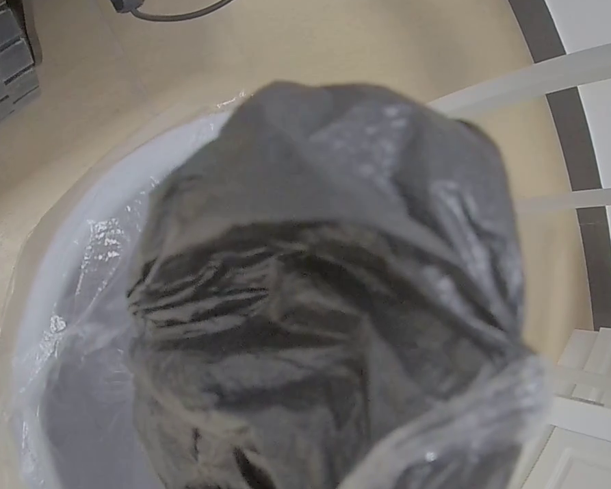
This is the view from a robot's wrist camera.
Give me the direct distance from the point at (323, 78) to the point at (557, 242). Use centimeters. Just the number. -> 78.2
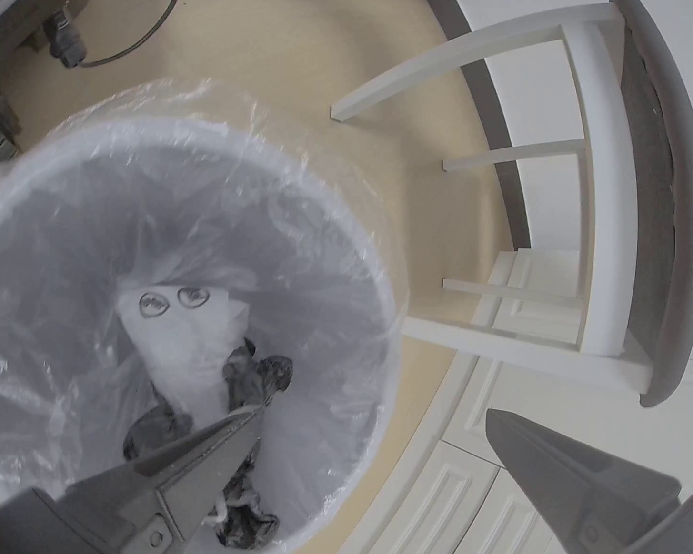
Give me the direct distance from the point at (292, 425) to the point at (567, 318). Use centimeters. Just the number. -> 81.2
